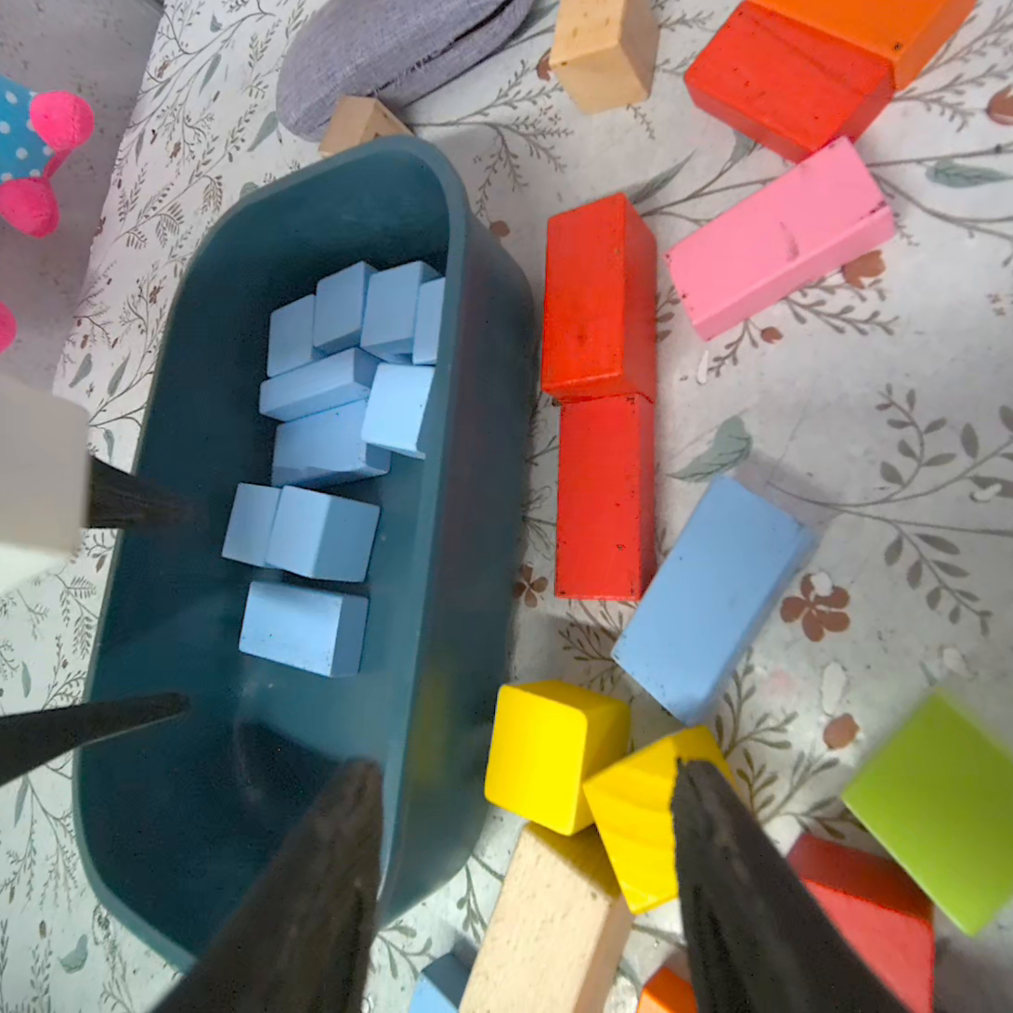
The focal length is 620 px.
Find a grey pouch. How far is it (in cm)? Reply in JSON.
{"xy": [416, 3], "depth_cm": 27.4}
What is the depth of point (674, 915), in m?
0.17
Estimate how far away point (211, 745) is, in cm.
26.5
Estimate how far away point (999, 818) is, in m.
0.12
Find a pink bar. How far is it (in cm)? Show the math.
Position in the image: (778, 235)
Endpoints: (751, 196), (803, 285)
Size in pixels = √((803 - 751)² + (285 - 196)²) = 103 px
True size ≈ 3.0 cm
Distance from the camera = focal length × true size / size in pixels = 620 × 3.0 / 103 = 18.1 cm
